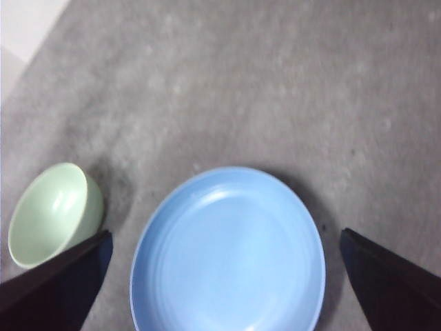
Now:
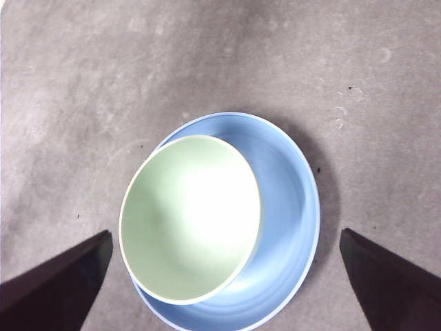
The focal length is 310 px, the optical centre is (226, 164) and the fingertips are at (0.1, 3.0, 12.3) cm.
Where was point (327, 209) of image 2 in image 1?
[332, 268]
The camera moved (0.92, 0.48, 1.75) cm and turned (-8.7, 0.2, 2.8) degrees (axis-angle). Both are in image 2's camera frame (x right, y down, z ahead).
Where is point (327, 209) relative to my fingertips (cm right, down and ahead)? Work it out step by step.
Match in image 1: (332, 268)
Lens distortion: small
Corrected for the turn = (332, 268) rotated by (8.7, -0.2, -2.8) degrees = (331, 213)
Parallax in x = 331 - 327 = 4 px, too small to triangulate
Depth ≈ 26.6 cm
Right of the camera = (x - centre x) × depth / focal length = (327 - 226) × 26.6 / 310 = 8.7 cm
Down from the camera = (y - centre y) × depth / focal length = (209 - 164) × 26.6 / 310 = 3.9 cm
From the fingertips = (right, down, depth) - fingertips = (8.7, 3.9, 26.6) - (0.1, 3.0, 12.3) = (8.6, 0.9, 14.3) cm
Between the fingers? no
